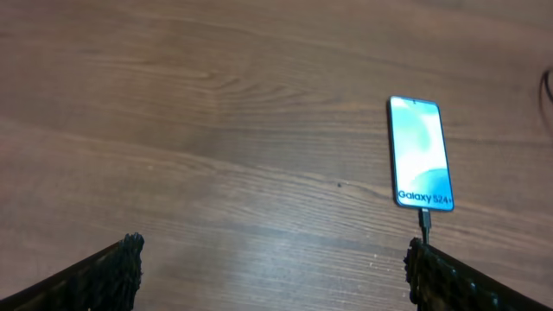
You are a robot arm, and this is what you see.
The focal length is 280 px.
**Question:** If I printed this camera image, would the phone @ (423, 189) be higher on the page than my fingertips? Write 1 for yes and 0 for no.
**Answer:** 1

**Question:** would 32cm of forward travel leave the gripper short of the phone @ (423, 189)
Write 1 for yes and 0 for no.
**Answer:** 0

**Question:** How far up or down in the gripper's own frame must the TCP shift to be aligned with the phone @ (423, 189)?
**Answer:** 11.8cm down

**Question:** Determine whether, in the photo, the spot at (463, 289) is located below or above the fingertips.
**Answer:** below

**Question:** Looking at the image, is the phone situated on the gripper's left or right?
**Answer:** right

